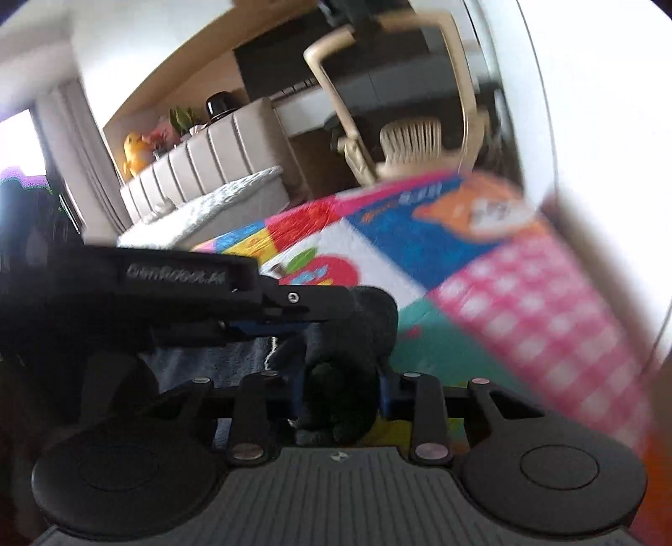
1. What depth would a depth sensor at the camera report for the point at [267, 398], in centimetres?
Around 8.1 centimetres.
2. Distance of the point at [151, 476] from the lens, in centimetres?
Around 4.3 centimetres.
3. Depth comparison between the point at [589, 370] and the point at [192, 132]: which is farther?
The point at [192, 132].
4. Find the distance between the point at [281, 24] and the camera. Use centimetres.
Around 124.7 centimetres.
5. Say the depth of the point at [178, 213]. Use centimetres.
Around 134.7 centimetres.
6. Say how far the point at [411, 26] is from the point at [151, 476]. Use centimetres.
Around 93.3 centimetres.
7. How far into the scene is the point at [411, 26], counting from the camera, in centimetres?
Around 60.3 centimetres.
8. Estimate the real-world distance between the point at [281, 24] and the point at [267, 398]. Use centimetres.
Around 187.8 centimetres.
